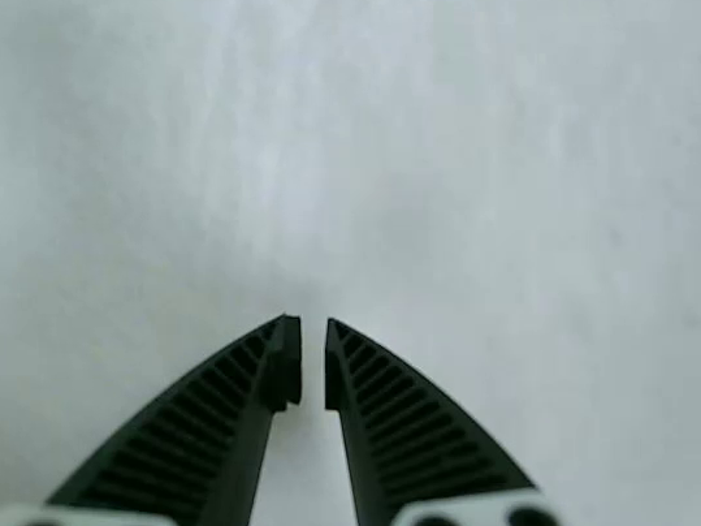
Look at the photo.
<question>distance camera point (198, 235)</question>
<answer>0.149 m.</answer>
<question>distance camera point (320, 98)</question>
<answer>0.144 m.</answer>
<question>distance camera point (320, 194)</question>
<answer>0.144 m.</answer>
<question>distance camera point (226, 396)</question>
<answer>0.107 m.</answer>
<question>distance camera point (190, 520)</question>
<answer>0.079 m.</answer>
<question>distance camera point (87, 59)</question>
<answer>0.154 m.</answer>
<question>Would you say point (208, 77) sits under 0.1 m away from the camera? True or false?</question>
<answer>False.</answer>
